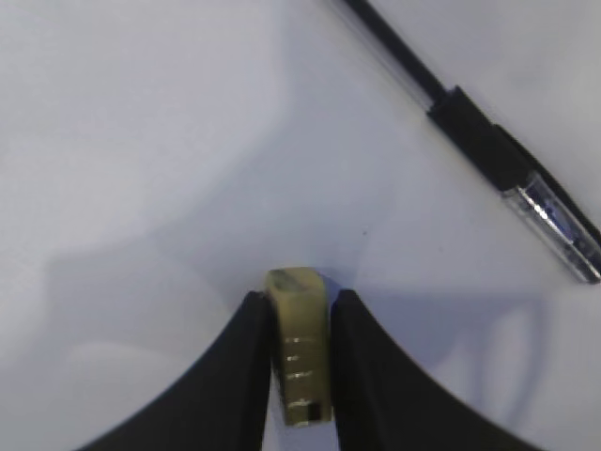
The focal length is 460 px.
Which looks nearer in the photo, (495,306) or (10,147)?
(10,147)

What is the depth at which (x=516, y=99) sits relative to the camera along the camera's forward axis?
5.02 inches

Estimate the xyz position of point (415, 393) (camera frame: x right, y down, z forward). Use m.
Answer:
(0.018, 0.029, 0.073)

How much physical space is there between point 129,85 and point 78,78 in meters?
0.012

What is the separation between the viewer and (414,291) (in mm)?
129

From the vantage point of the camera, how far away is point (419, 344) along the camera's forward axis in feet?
0.431

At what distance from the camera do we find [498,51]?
0.412ft

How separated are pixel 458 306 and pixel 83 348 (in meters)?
0.102

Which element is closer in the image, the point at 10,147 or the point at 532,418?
the point at 10,147

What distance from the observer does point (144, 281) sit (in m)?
0.119

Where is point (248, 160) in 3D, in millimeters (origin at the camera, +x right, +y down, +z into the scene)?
(-14, -12, 119)

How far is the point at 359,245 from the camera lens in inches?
4.95

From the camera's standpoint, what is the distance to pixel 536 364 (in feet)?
0.450

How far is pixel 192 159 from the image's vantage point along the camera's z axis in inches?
4.62

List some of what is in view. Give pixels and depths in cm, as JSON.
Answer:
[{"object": "small yellowish eraser", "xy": [299, 357], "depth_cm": 10.4}]

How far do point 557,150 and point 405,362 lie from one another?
0.084m

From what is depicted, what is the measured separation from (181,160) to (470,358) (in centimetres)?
9.8
